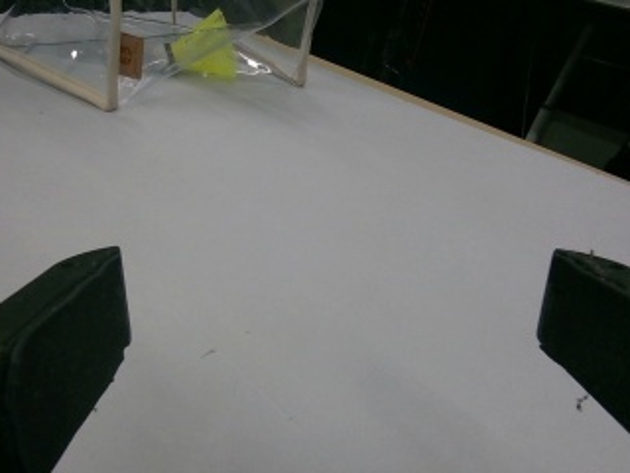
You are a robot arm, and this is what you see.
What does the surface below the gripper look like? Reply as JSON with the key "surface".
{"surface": "flat white tabletop"}
depth of the bag located at (65,44)
(Unit: cm)
approximately 38.3 centimeters
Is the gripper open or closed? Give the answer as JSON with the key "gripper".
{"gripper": "open"}
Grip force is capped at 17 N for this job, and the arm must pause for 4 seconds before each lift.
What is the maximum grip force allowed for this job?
The maximum grip force is 17 N.
how much further back is the spot located at (205,48) compared to the spot at pixel (483,207)
(Unit: cm)
approximately 9.3 centimeters
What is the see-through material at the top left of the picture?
Clear plastic sheeting or film
